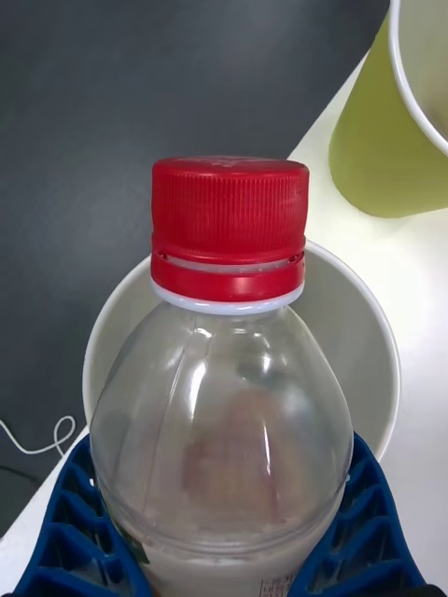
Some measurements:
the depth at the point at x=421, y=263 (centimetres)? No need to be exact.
Approximately 47 centimetres.

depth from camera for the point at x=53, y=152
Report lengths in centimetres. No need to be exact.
Approximately 124 centimetres.

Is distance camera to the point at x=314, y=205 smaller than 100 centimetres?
Yes.

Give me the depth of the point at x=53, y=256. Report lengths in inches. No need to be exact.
Approximately 48 inches.

